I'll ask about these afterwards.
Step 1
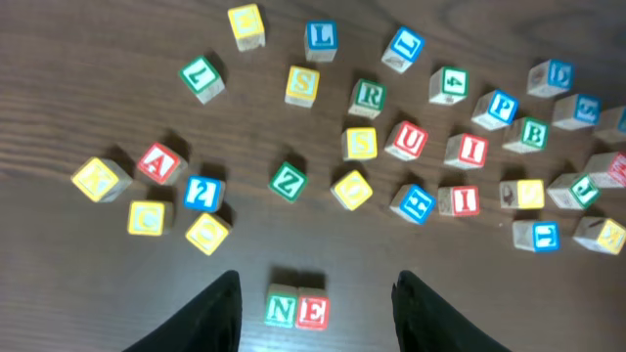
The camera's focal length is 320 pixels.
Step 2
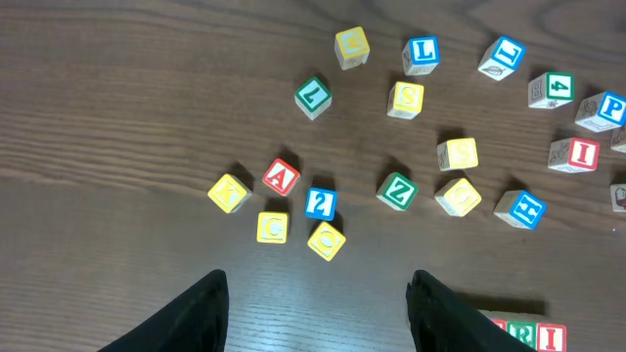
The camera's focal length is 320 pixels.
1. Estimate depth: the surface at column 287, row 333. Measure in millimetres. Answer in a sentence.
The depth is 345 mm.
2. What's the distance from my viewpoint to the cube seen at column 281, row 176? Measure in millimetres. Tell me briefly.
Close to 329 mm.
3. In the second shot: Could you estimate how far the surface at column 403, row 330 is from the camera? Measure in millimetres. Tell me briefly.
345 mm.
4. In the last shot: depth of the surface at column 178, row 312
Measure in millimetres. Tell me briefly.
Close to 67 mm.
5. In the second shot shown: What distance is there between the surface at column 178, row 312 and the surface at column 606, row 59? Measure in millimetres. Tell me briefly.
Just about 509 mm.
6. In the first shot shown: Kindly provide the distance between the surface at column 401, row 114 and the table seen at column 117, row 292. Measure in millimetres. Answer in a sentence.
I get 352 mm.
